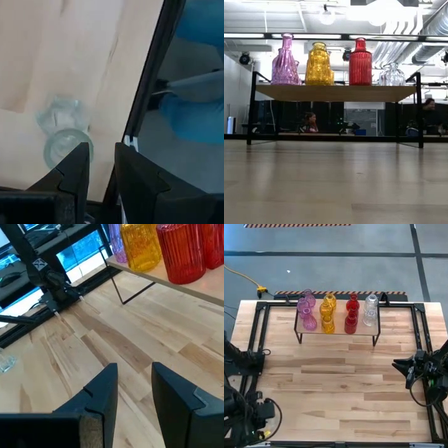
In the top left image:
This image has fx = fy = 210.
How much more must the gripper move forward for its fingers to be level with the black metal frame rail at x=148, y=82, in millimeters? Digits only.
192
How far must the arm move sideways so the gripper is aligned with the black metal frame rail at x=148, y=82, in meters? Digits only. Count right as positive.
+0.078
